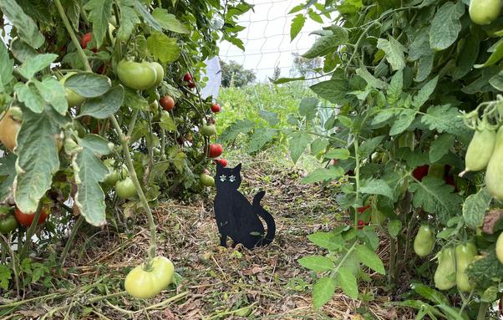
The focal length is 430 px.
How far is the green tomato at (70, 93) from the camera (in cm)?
63.8
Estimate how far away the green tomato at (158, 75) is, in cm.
86.2
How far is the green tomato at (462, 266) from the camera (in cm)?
75.3
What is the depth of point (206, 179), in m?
1.985
